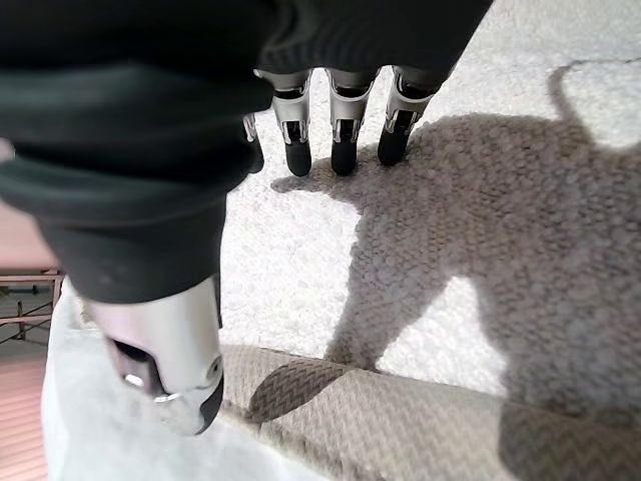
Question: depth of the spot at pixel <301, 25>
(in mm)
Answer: Roughly 64 mm

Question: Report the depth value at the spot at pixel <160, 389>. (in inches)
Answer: Roughly 3.2 in

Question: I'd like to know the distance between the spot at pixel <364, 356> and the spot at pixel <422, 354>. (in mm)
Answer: Roughly 25 mm

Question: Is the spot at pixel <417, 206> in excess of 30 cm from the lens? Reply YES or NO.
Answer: NO

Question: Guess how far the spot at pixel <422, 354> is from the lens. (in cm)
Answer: Roughly 13.8 cm

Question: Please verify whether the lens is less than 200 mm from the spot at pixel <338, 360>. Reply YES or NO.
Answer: YES

